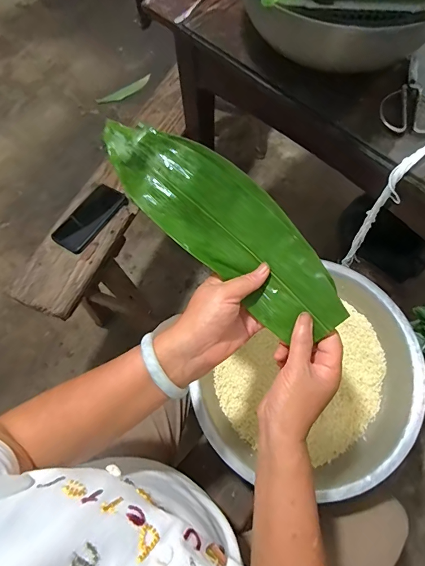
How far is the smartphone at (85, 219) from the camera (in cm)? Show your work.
Edge pixels: (116, 189), (61, 247)
True size parallel to the image plane ~ 16.8 cm
Apparent size = sqrt((116 - 61)**2 + (247 - 189)**2) = 80 px
Focal length ~ 370 px
Distance = focal length * true size / apparent size = 370 * 16.8 / 80 = 77.7 cm
